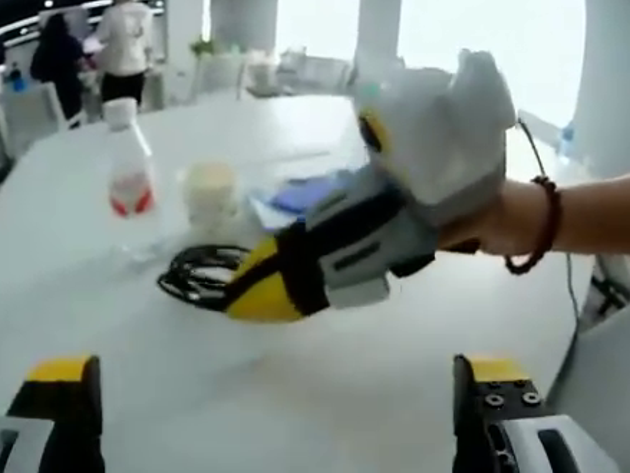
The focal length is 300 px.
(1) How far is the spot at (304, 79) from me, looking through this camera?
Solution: 259.0 cm
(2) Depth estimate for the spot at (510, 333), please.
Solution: 27.2 cm
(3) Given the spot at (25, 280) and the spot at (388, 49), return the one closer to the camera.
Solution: The spot at (25, 280)
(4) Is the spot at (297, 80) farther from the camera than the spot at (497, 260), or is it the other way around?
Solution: The spot at (297, 80)
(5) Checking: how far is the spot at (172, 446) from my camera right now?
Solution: 15.4 cm
